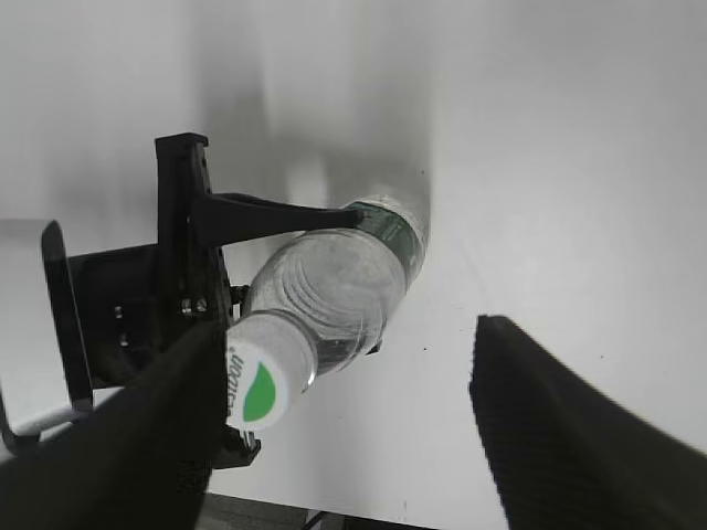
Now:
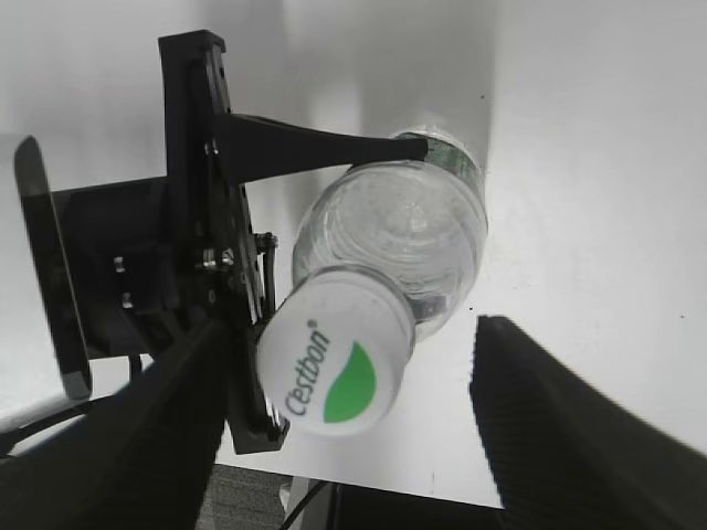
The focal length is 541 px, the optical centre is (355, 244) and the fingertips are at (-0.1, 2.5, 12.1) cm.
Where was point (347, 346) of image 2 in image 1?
[255, 365]
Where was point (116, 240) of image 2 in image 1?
[117, 293]
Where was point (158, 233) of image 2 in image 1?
[149, 287]
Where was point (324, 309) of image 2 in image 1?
[240, 339]
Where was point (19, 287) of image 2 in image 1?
[38, 331]
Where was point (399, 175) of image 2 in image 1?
[332, 240]
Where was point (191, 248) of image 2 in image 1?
[174, 299]
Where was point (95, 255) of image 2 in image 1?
[100, 305]
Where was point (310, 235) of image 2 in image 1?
[256, 289]
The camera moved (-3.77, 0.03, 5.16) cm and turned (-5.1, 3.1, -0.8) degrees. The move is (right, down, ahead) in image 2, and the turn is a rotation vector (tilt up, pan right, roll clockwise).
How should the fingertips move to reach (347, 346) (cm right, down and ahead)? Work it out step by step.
Match in image 1: (255, 365)
Lens distortion: small
Corrected for the turn = (255, 365) rotated by (5.1, -3.1, 0.8) degrees = (225, 315)
Shift in x = 225 - 347 = -122 px
Pixels from centre = 225 - 355 = -130 px
Depth = (focal length * move right - pixels from centre * move ahead) / shift = (541 * (-3.77) - (-130) * 5.16) / (-122) = (-2039.57 - (-670.8)) / (-122) = -1368.77 / (-122) = 11.2 cm
Right of the camera = (x - centre x) * depth / focal length = (347 - 355) * 11.2 / 541 = -0.2 cm
Down from the camera = (y - centre y) * depth / focal length = (346 - 244) * 11.2 / 541 = 2.1 cm
Offset = (right, down, depth) - fingertips = (-0.2, 2.1, 11.2) - (-0.1, 2.5, 12.1) = (-0.1, -0.4, -0.9) cm
If I closed now, would that point be between the fingertips? yes
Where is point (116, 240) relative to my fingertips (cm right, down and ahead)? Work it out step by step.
Match in image 1: (117, 293)
Lens distortion: small
Corrected for the turn = (117, 293) rotated by (5.1, -3.1, 0.8) degrees = (82, 242)
Shift in x = 82 - 116 = -34 px
Pixels from centre = 82 - 355 = -273 px
Depth = (focal length * move right - pixels from centre * move ahead) / shift = (541 * (-3.77) - (-273) * 5.16) / (-34) = (-2039.57 - (-1408.68)) / (-34) = -630.89 / (-34) = 18.6 cm
Right of the camera = (x - centre x) * depth / focal length = (116 - 355) * 18.6 / 541 = -8.2 cm
Down from the camera = (y - centre y) * depth / focal length = (240 - 244) * 18.6 / 541 = -0.1 cm
Offset = (right, down, depth) - fingertips = (-8.2, -0.1, 18.6) - (-0.1, 2.5, 12.1) = (-8.1, -2.6, 6.5) cm
If I closed now, would that point be between the fingertips? no
